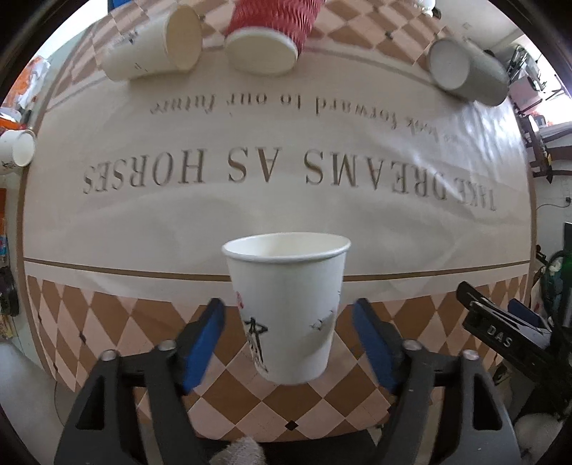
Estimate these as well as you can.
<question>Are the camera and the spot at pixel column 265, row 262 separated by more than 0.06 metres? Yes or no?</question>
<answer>yes</answer>
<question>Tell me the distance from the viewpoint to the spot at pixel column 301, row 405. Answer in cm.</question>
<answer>17.6 centimetres</answer>
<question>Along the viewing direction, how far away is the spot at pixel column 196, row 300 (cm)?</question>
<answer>16.3 centimetres</answer>
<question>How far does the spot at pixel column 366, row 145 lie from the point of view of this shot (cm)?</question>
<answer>17.1 centimetres</answer>
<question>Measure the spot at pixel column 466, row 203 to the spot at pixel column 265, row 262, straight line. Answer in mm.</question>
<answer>239 millimetres</answer>
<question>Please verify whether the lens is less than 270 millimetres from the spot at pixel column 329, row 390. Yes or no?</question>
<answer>yes</answer>
